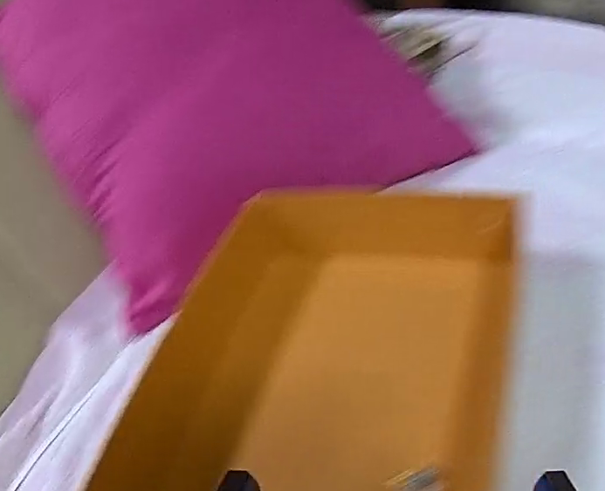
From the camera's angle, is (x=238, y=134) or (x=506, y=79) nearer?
(x=238, y=134)

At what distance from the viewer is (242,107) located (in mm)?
418

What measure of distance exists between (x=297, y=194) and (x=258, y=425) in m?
0.168

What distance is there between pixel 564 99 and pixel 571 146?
3.07 inches

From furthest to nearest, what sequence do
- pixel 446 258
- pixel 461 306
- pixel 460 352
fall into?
pixel 446 258, pixel 461 306, pixel 460 352

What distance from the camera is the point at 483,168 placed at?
51.5cm

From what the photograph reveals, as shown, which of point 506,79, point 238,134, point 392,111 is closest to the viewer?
point 238,134

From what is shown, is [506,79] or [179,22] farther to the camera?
[506,79]

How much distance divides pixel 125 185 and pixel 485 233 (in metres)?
0.265

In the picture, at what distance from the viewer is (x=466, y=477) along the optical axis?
24.4 cm

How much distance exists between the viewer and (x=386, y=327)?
0.350 meters

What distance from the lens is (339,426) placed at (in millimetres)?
298

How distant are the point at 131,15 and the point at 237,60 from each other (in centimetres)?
10.5

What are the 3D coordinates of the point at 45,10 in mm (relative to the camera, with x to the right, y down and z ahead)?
(-238, -221, 416)

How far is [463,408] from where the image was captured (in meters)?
0.286

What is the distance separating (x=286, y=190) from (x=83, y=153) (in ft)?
0.546

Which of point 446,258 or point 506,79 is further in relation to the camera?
point 506,79

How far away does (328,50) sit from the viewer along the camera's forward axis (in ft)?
1.566

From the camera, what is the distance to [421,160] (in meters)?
0.515

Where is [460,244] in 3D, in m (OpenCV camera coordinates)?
(0.110, -0.002, 0.366)

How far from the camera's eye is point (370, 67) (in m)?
0.498

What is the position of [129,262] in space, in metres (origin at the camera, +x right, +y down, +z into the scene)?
(-0.136, 0.010, 0.406)

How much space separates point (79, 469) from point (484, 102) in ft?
1.919
